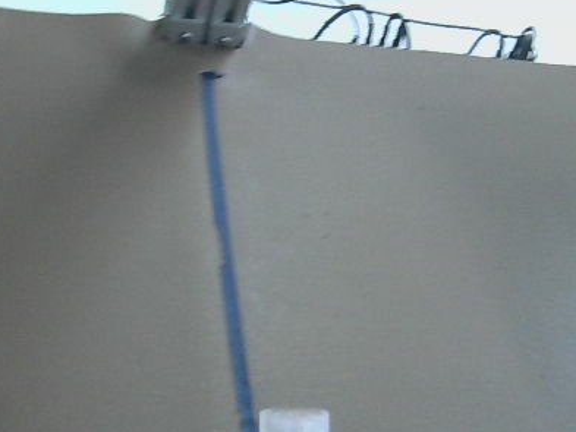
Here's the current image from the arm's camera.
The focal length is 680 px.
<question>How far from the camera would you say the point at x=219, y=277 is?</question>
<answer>43.5 cm</answer>
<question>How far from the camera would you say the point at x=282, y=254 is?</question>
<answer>46.1 cm</answer>
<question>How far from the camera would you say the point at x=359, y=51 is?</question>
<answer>62.3 cm</answer>
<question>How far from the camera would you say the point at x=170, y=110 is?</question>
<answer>51.6 cm</answer>
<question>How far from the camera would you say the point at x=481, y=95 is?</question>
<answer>63.1 cm</answer>
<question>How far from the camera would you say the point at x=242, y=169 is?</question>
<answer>49.9 cm</answer>
